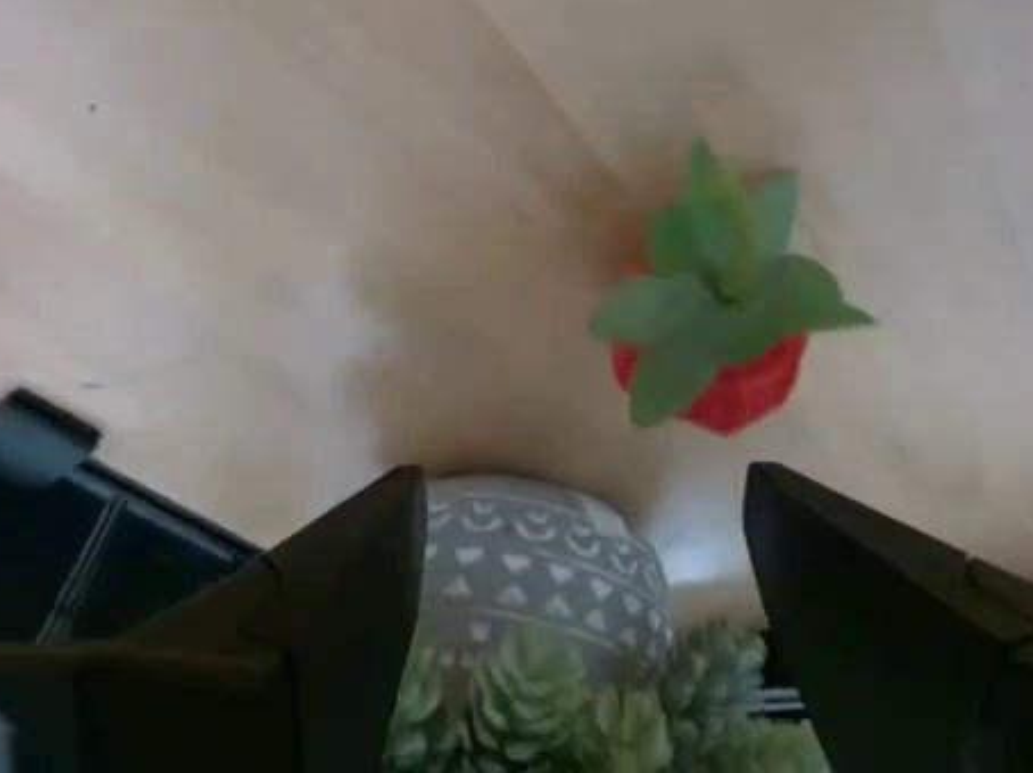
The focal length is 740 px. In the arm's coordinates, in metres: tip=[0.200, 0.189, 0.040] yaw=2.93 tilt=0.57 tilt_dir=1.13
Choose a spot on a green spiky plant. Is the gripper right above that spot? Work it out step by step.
Green spiky plant: at (733, 294)
Going straight down, the gripper lands at: (605, 275)
Error right in the picture ≈ 0.018 m
Error up in the picture ≈ 0.019 m, after correcting for the viewing angle (in raw pixels, the point is below the landing spot)
Picture right, in the arm's axes = (cos(yaw), sin(yaw)) = (cos(2.93), sin(2.93)) = (-0.978, 0.210)
Picture up, in the arm's axes = (-sin(yaw), cos(yaw)) = (-0.210, -0.978)
Move = error right × picture right + error up × picture up = 0.018 × (-0.978, 0.210) + 0.019 × (-0.210, -0.978) = (-0.022, -0.015) m
New position = tip + move = (0.200, 0.189) + (-0.022, -0.015) = (0.178, 0.174) m
Length of the move = √((-0.022)² + (-0.015)²) = 0.027 m
Lined up (within 0.02 m)? 0.027 ≥ 0.02, so no
